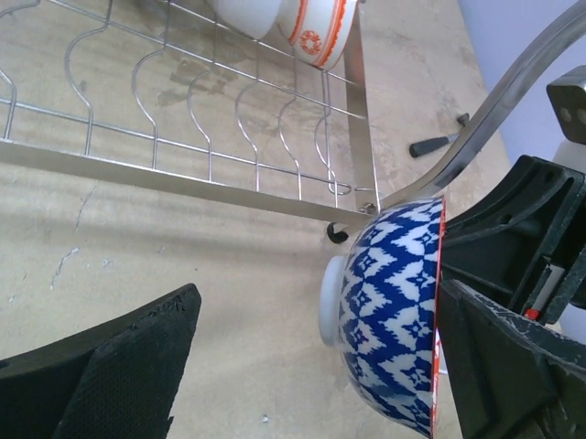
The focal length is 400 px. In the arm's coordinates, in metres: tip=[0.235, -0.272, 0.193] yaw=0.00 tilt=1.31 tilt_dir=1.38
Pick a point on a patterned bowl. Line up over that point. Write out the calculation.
Patterned bowl: at (385, 337)
Where the gripper would land: (181, 339)
Gap right in the picture ≈ 0.024 m
Gap up in the picture ≈ -0.017 m
Picture right, in the arm's axes = (cos(yaw), sin(yaw)) = (cos(0.00), sin(0.00)) = (1.000, 0.000)
Picture up, in the arm's axes = (-sin(yaw), cos(yaw)) = (0.000, 1.000)
Move = gap right · picture right + gap up · picture up = 0.024 · (1.000, 0.000) + (-0.017) · (0.000, 1.000) = (0.024, -0.017) m
Target = tip + move = (0.235, -0.272) + (0.024, -0.017) = (0.259, -0.289) m
Distance to move = √(0.024² + (-0.017)²) = 0.029 m
Lined up before moving (within 0.02 m)? 0.029 ≥ 0.02, so no
